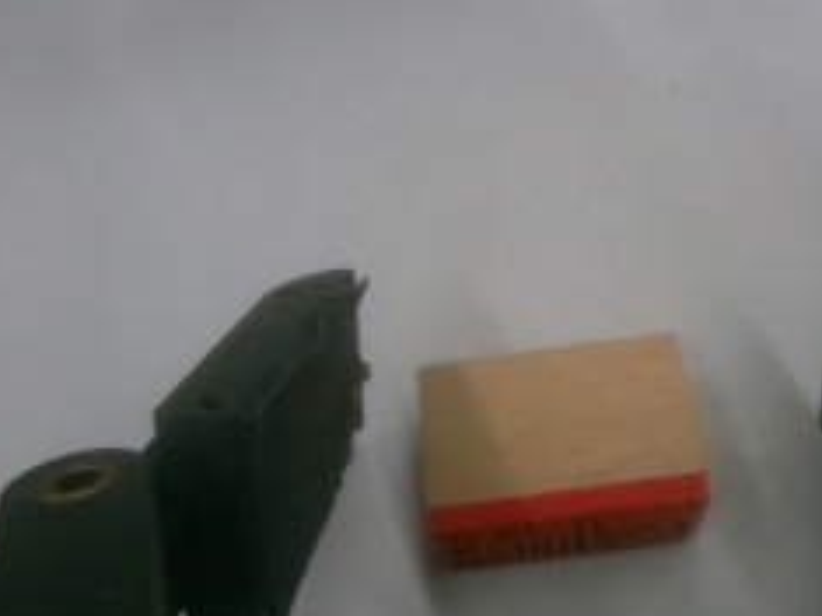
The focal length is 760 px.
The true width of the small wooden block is 36 millimeters.
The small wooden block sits 99 millimeters from the camera.
